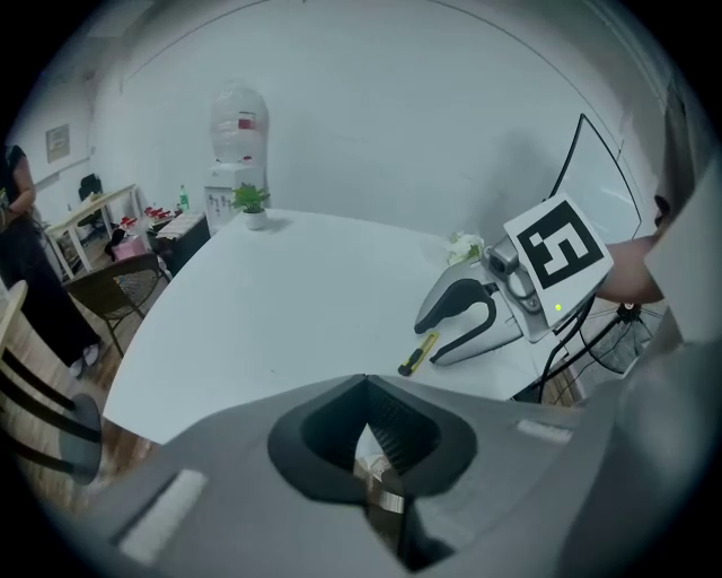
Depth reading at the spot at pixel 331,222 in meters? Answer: 0.493
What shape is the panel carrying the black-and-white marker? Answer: Roughly square.
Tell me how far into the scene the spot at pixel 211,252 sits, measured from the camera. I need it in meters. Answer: 0.269
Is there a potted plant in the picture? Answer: Yes, there is a small green plant in a white pot.
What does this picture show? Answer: A fisheye view of a room with a white table, a gripper in the foreground, a second gripper-like device with a black-and-white marker on the right, and chairs and a person on the left.
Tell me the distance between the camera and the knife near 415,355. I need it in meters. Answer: 0.203
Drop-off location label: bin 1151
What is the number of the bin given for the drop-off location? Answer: The drop-off location is bin 1151.
